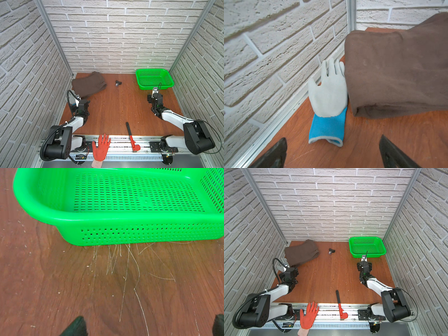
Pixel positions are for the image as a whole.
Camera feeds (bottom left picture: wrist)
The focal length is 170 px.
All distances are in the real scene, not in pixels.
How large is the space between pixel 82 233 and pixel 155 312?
13.7 centimetres

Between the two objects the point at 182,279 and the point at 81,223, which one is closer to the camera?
the point at 81,223

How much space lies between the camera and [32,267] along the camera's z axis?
10.17 inches

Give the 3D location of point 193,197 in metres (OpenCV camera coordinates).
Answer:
(0.194, -0.122, 0.359)

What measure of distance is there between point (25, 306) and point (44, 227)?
0.370 ft

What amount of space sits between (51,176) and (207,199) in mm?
327

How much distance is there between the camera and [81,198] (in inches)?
13.07

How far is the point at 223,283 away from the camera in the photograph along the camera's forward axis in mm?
247

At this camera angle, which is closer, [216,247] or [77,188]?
[216,247]

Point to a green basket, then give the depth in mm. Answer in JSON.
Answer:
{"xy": [140, 220], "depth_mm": 201}

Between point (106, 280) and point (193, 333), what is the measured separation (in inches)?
5.24

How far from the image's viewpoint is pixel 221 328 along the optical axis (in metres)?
0.075

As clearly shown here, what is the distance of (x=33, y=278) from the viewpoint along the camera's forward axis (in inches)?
9.83

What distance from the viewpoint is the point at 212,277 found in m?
0.252

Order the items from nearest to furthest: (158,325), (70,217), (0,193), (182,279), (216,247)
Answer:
1. (70,217)
2. (158,325)
3. (182,279)
4. (216,247)
5. (0,193)

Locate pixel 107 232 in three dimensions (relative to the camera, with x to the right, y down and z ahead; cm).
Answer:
(-0.5, -2.6, 23.7)

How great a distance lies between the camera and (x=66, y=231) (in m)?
0.239

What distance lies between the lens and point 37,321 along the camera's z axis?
223 millimetres
